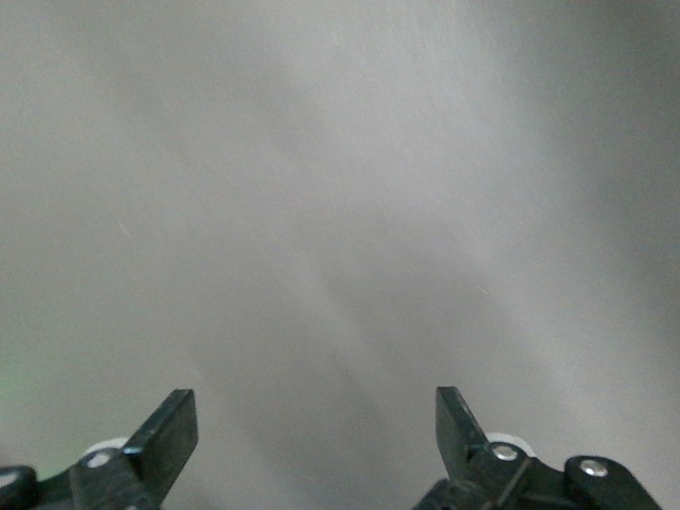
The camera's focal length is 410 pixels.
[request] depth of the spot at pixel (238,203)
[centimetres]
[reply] Maybe 36.6 cm.
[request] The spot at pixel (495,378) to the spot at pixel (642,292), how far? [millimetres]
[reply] Roughly 129 mm.
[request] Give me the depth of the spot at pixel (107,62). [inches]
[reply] Approximately 14.4 in.
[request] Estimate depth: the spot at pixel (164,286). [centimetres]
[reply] 40.1 cm or so.
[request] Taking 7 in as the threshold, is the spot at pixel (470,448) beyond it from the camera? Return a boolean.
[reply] False
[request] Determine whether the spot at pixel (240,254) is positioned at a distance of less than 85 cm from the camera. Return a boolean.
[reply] True
